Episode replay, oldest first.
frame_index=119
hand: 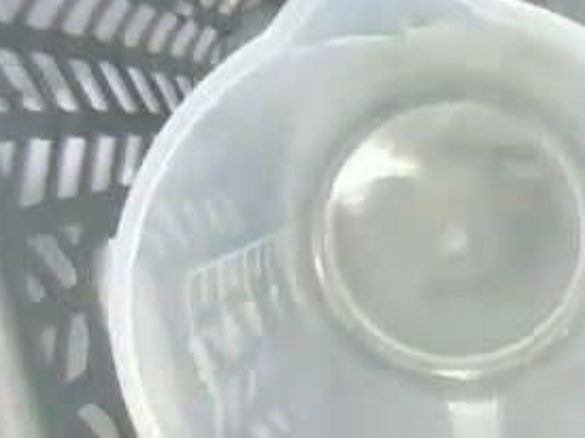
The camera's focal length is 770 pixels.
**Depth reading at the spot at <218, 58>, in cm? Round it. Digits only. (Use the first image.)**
23

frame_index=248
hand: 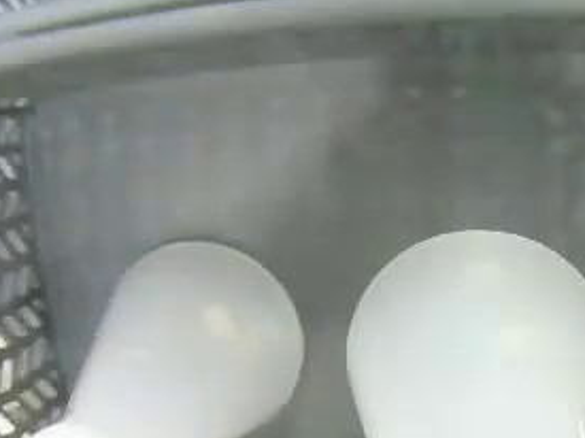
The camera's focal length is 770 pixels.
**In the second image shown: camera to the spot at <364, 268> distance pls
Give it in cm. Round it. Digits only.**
31

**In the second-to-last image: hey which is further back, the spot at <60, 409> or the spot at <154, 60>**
spot at <154, 60>

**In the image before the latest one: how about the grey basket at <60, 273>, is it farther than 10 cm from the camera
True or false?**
True

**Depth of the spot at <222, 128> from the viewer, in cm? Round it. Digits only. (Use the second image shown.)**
31

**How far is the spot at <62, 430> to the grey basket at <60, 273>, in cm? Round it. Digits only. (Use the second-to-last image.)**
3

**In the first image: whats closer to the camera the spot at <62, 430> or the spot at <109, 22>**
spot at <62, 430>

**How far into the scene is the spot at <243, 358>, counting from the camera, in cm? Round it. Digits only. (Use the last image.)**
28

